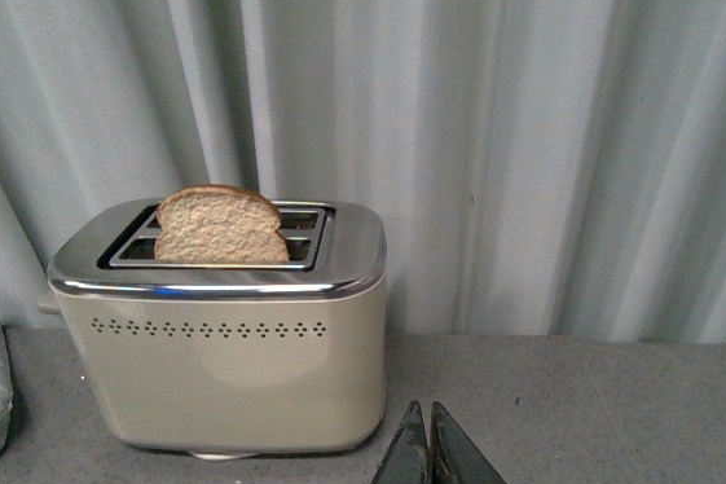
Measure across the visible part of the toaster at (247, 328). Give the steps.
True span ≈ 23.4 cm
Edge pixels: (67, 327), (383, 330)
Span in pixels = √((383 - 67)² + (330 - 327)²) = 316 px
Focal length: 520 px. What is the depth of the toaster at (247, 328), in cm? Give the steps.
Depth = focal length × true span / span in pixels = 520 × 23.4 / 316 = 38.5 cm
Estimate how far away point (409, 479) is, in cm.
7.6
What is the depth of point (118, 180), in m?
0.506
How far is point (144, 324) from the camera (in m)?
0.362
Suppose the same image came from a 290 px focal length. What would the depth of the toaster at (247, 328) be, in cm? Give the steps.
Depth = focal length × true span / span in pixels = 290 × 23.4 / 316 = 21.5 cm
